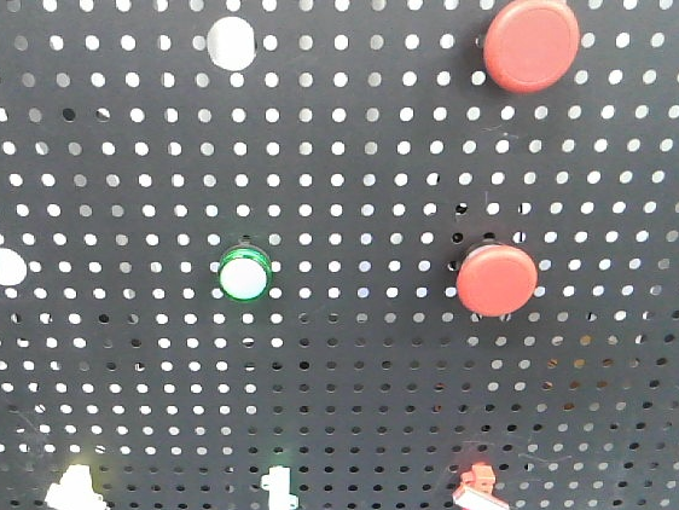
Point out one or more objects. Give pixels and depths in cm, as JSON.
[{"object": "green illuminated round button", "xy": [244, 272], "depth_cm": 30.2}, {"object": "black perforated pegboard panel", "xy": [199, 289], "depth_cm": 32.1}]
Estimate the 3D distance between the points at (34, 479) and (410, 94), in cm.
32.8
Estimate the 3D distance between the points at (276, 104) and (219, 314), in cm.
11.7
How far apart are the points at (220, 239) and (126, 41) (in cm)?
10.2
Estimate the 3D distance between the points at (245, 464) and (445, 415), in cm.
12.8
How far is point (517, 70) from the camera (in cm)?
25.2
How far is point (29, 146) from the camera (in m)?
0.289
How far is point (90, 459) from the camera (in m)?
0.379
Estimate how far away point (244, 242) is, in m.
0.309
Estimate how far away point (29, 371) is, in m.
0.348
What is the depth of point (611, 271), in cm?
31.9
